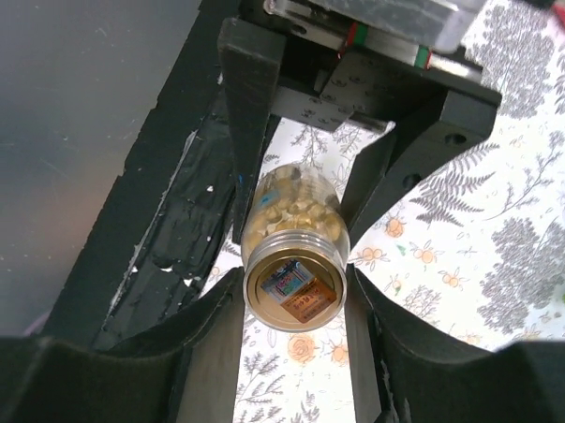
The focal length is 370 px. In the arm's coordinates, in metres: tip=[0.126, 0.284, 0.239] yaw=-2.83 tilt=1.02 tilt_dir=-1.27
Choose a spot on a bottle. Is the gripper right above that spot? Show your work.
Bottle: at (294, 238)
Where the gripper would land: (296, 275)
Gap right in the image ≈ 0.000 m
Gap up in the image ≈ 0.015 m
Image right, in the arm's axes = (cos(yaw), sin(yaw)) = (cos(-2.83), sin(-2.83)) = (-0.952, -0.307)
Image up, in the arm's axes = (-sin(yaw), cos(yaw)) = (0.307, -0.952)
Move = gap right × image right + gap up × image up = 0.000 × (-0.952, -0.307) + 0.015 × (0.307, -0.952) = (0.005, -0.014) m
Target = tip + move = (0.126, 0.284) + (0.005, -0.014) = (0.131, 0.270) m
Distance to move = √(0.005² + (-0.014)²) = 0.015 m
Lined up (within 0.02 m)? 0.015 < 0.02, so yes
